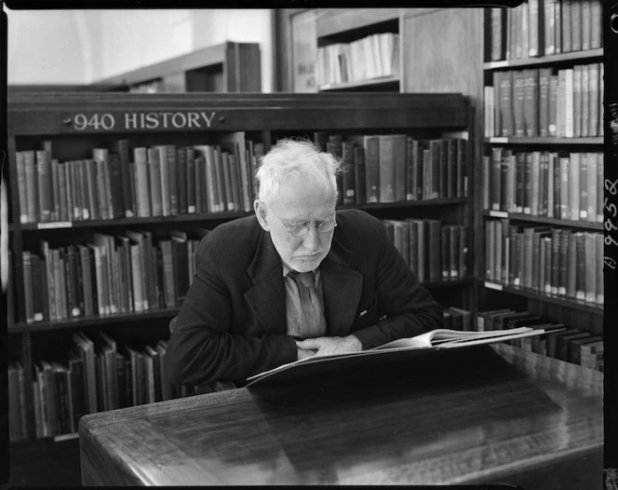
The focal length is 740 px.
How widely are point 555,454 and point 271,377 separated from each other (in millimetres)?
426

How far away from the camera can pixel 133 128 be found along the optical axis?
2.52 m

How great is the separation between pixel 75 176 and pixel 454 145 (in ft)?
5.02

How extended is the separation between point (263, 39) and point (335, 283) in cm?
325

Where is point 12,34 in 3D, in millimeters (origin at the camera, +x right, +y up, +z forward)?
(-291, 206, 729)

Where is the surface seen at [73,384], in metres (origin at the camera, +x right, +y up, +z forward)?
(-0.80, -0.48, 2.54)

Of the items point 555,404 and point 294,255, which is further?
point 294,255

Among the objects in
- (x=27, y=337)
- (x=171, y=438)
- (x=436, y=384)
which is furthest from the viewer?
(x=27, y=337)

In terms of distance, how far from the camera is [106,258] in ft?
8.44

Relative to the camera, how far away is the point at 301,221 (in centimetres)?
150

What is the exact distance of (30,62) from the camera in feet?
25.0

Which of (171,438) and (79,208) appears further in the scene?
(79,208)

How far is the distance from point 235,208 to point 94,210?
0.49m

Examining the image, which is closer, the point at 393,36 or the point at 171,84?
the point at 393,36

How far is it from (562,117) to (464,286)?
83 cm

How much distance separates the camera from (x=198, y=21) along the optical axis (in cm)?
533

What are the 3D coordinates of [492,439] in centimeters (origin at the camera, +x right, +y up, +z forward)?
(24, -26, 98)

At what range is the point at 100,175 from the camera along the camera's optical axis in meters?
2.54

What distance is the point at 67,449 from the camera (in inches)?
101

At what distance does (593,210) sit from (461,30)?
0.99 m

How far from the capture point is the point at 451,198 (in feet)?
10.3

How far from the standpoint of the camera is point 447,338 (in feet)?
4.05

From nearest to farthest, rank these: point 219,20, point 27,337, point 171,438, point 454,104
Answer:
point 171,438 < point 27,337 < point 454,104 < point 219,20
